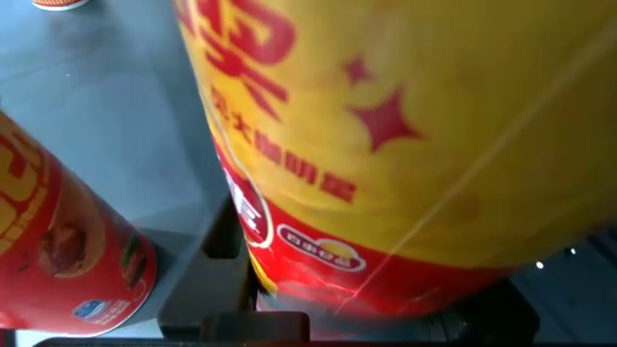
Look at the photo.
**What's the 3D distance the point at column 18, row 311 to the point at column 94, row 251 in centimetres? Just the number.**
3.1

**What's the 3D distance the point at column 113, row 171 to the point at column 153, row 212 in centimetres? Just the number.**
5.1

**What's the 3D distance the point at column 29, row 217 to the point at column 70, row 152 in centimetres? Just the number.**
17.5

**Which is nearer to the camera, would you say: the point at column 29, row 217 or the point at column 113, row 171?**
point at column 29, row 217

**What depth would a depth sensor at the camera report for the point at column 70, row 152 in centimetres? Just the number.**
24.4

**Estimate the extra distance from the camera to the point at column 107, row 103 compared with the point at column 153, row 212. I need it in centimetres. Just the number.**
5.1

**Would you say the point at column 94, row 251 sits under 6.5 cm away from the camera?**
No.

